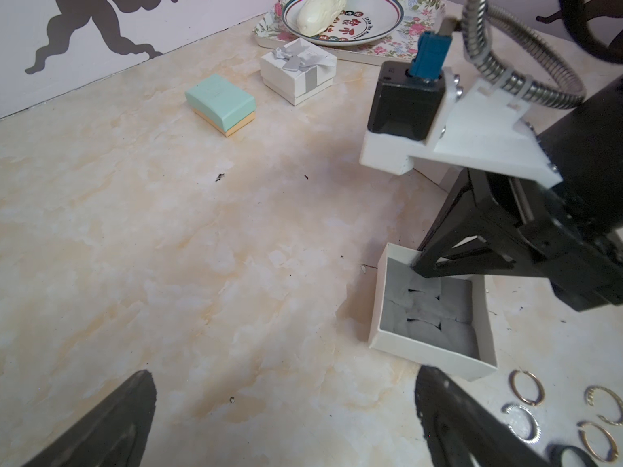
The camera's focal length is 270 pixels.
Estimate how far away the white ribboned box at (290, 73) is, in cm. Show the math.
Physical size ~ 9.0 cm
Edges: (268, 86), (328, 53)
Apparent size = sqrt((328 - 268)**2 + (86 - 53)**2) = 68 px
Depth = focal length * physical size / apparent size = 270 * 9.0 / 68 = 35.7 cm
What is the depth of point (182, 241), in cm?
26.6
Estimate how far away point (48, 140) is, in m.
0.353
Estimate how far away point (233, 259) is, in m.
0.253
